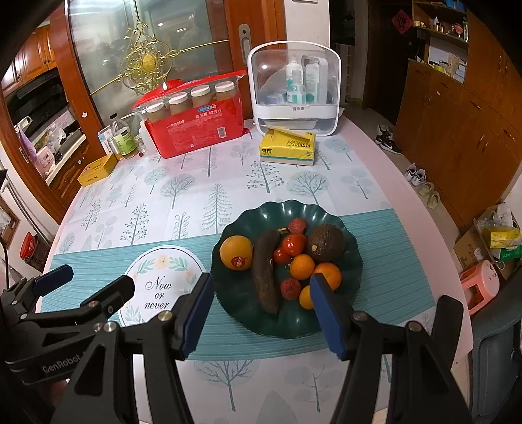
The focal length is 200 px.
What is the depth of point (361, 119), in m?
2.15
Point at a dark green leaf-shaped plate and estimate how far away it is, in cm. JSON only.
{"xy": [294, 321], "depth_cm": 24.9}
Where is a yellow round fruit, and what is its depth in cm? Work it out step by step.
Location: (236, 249)
Edges: (236, 235), (236, 270)
Apparent size = 270 - 235 = 35 px
Actual size ≈ 5.2 cm
Distance = focal length × actual size / apparent size = 200 × 5.2 / 35 = 29.7 cm
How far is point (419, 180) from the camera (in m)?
1.29
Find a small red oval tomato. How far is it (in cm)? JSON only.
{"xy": [281, 258], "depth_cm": 29.7}
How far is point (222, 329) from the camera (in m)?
0.26
